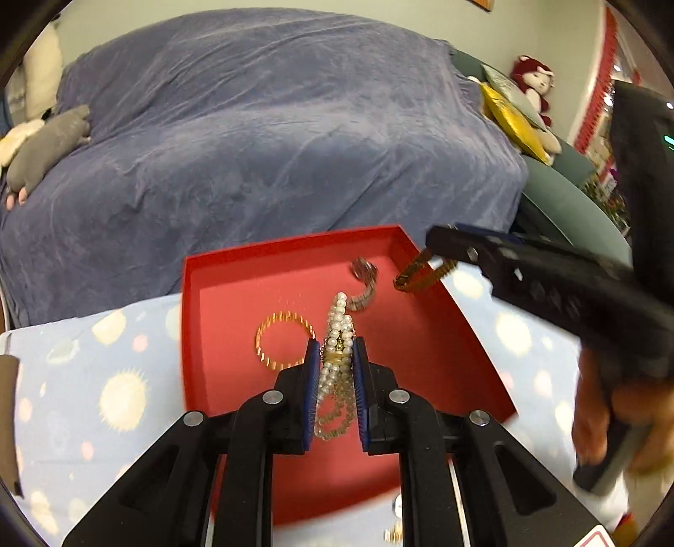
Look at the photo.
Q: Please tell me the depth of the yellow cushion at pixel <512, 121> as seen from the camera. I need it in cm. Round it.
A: ~88 cm.
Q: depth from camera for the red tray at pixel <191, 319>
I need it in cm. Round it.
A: ~21 cm.
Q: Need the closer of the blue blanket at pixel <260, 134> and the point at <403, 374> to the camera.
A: The point at <403, 374>.
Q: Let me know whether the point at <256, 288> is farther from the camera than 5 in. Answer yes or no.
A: Yes.
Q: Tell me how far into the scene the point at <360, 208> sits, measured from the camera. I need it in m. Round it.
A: ~0.71 m.
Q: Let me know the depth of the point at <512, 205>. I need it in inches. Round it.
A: ~36 in.
